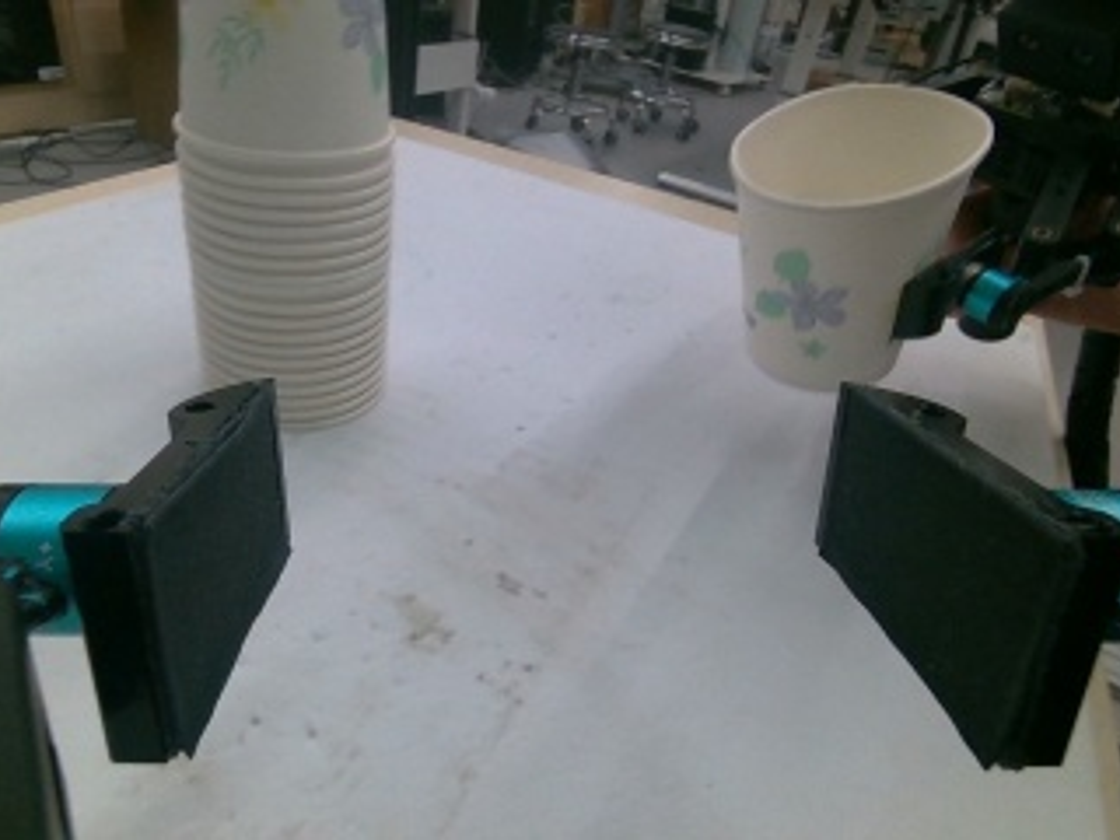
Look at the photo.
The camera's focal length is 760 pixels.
What's the minimum gripper opening that fits around the white paper cup seen at (855, 162), in metres? Tell me briefly.

The physical width of the white paper cup seen at (855, 162) comes out to 0.062 m.

Tell me how long the white paper cup seen at (855, 162) is, end to end. In metres, please. Tell me briefly.

The estimated length of the white paper cup seen at (855, 162) is 0.098 m.

